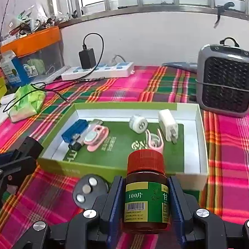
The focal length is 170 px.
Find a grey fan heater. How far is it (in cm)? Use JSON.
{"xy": [227, 82], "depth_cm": 26.0}
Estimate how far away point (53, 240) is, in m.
0.062
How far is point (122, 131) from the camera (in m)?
0.291
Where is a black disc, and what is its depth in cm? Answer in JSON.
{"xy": [89, 190], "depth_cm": 18.5}
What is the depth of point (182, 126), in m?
0.289
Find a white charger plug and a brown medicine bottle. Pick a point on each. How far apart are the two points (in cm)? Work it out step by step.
White charger plug: pixel (168, 124), depth ≈ 24.4 cm
Brown medicine bottle: pixel (146, 196), depth ≈ 9.7 cm
Offset in the image plane ≈ 6.4 cm
Depth offset = 24.4 − 9.7 = 14.7 cm
Distance = √(offset in the image plane² + depth offset²) = √(6.4² + 14.7²) = 16.0 cm
